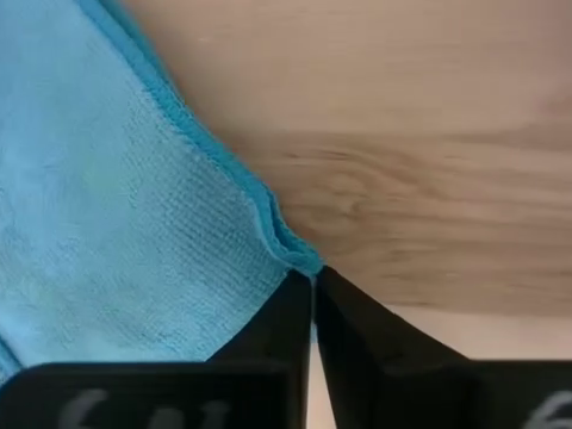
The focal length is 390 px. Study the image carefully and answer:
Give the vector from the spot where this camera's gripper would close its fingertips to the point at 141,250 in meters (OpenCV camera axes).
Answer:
(-0.051, -0.009, 0.008)

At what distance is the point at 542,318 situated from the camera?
0.303 ft

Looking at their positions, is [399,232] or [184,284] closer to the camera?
[399,232]

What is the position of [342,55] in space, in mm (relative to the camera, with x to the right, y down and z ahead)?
(13, -37, 90)

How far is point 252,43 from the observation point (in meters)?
0.09

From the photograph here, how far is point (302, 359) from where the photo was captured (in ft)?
0.20

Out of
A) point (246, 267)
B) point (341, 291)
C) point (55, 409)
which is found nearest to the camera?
point (55, 409)

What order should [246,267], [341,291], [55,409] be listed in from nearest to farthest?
[55,409], [341,291], [246,267]

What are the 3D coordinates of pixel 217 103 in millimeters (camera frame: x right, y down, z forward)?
(-17, -28, 97)

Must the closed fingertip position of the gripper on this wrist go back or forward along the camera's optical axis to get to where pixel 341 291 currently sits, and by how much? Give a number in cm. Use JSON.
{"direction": "back", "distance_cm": 2.2}

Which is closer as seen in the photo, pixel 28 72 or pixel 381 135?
pixel 381 135

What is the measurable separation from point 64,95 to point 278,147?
0.07 meters

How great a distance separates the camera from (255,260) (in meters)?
0.11

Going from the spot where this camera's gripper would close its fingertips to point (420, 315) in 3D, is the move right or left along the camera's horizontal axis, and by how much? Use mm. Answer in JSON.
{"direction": "right", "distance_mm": 27}

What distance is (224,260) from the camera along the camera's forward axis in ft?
0.36

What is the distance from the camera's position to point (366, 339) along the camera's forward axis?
6.5 centimetres

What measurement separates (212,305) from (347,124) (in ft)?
0.21

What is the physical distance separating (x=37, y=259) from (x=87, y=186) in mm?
34

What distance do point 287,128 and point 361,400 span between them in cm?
6.2

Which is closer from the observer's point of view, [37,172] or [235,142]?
[235,142]

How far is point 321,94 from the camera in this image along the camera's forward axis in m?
0.09

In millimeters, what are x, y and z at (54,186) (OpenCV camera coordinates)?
(-74, -9, 121)

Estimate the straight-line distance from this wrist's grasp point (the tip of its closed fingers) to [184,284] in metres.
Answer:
0.04

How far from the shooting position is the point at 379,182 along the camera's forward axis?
94 mm

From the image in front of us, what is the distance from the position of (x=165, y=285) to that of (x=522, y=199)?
0.324ft

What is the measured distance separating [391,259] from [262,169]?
0.04 m

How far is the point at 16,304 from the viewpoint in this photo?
13.3 cm
